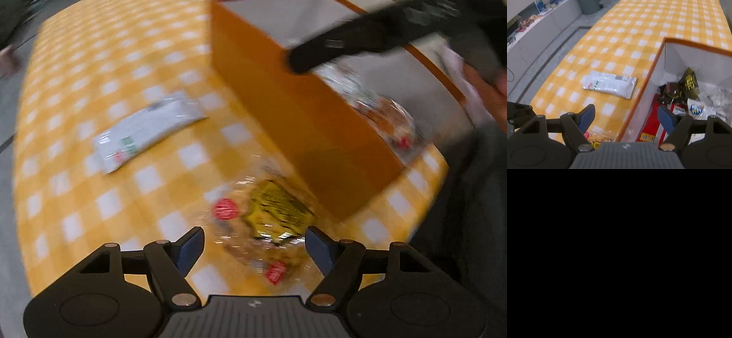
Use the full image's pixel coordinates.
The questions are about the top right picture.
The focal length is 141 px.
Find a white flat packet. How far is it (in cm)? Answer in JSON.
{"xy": [610, 84], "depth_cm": 35.0}
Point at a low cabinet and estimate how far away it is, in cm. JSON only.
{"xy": [535, 26], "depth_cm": 112.8}
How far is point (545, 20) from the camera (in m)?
1.214
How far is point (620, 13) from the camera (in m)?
0.631
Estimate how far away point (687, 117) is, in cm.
8.5
